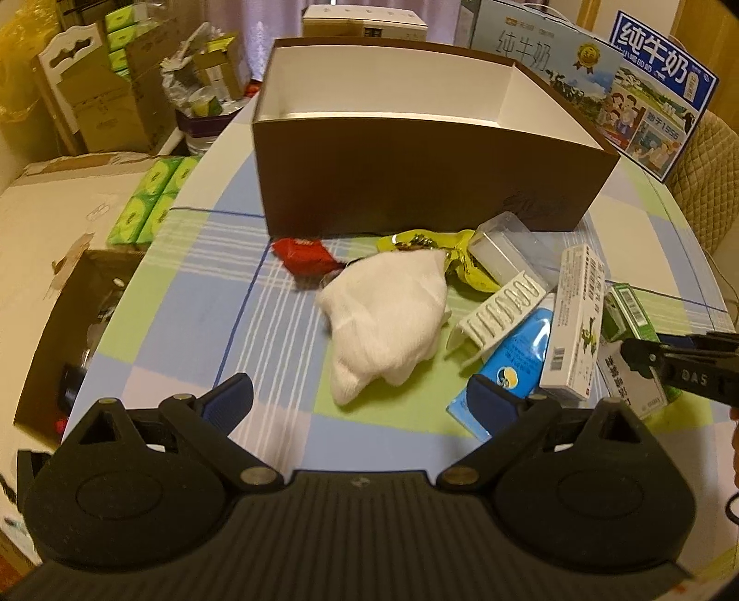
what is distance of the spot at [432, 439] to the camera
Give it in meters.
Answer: 0.215 m
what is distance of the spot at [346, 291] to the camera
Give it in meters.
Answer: 0.213 m
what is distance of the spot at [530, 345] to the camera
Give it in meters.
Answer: 0.244 m
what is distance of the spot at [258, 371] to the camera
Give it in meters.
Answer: 0.233 m
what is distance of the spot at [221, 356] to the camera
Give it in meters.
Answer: 0.237 m
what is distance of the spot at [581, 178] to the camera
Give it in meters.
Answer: 0.275 m
